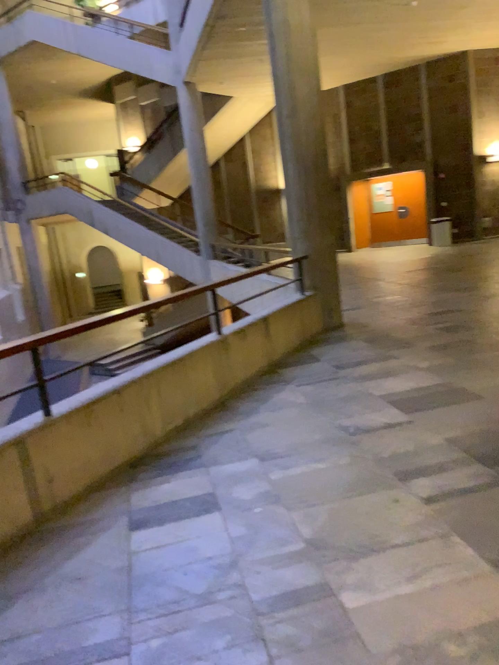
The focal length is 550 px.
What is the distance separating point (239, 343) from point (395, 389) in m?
1.42

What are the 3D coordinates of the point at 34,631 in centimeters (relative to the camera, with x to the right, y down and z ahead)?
(-79, 113, 203)

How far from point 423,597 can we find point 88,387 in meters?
2.20

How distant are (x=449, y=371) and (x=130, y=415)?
2.44m

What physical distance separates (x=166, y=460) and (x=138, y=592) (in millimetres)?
1204

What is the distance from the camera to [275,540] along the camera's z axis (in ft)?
7.89

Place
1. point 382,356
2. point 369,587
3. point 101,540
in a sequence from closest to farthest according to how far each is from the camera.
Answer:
point 369,587, point 101,540, point 382,356

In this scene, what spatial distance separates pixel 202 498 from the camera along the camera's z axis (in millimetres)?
2840

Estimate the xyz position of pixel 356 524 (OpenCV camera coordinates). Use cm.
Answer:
(48, 88, 244)

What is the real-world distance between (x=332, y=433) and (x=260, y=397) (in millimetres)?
941

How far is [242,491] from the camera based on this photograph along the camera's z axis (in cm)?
287

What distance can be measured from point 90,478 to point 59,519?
0.40 m

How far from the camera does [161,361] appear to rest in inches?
153

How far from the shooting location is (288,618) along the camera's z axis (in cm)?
194

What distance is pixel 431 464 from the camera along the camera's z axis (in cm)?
289

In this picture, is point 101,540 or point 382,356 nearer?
point 101,540

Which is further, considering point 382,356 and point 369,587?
point 382,356

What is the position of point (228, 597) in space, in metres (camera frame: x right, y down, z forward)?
(-0.07, 1.02, 2.08)

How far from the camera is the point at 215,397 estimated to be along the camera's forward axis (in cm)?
439

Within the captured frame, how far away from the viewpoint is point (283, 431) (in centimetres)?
357

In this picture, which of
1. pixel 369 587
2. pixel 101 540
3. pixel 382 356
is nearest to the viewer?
pixel 369 587

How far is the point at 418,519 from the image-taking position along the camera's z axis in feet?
7.95
